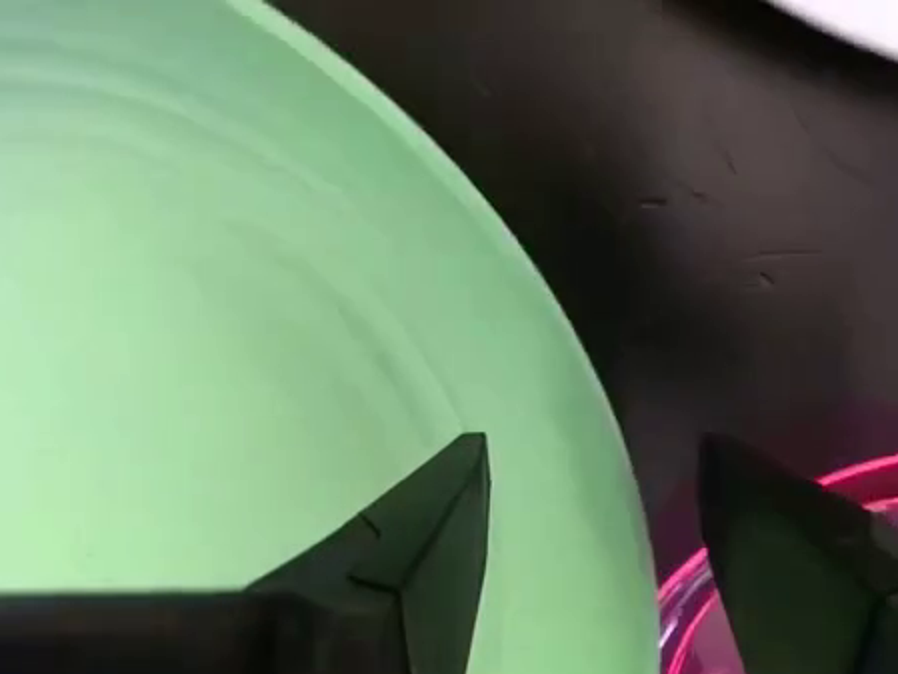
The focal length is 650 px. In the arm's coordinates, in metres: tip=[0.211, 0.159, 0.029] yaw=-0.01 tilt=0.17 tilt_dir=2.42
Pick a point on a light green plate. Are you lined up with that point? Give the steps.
Light green plate: pixel (225, 307)
Where the gripper would land: (600, 427)
Gap right in the picture ≈ -0.077 m
Gap up in the picture ≈ 0.022 m
Picture right, in the arm's axes = (cos(yaw), sin(yaw)) = (cos(-0.01), sin(-0.01)) = (1.000, -0.010)
Picture up, in the arm's axes = (-sin(yaw), cos(yaw)) = (0.010, 1.000)
Move = gap right × picture right + gap up × picture up = -0.077 × (1.000, -0.010) + 0.022 × (0.010, 1.000) = (-0.077, 0.023) m
Target = tip + move = (0.211, 0.159) + (-0.077, 0.023) = (0.134, 0.182) m
Length of the move = √((-0.077)² + 0.023²) = 0.080 m
Lined up (within 0.02 m)? 0.080 ≥ 0.02, so no
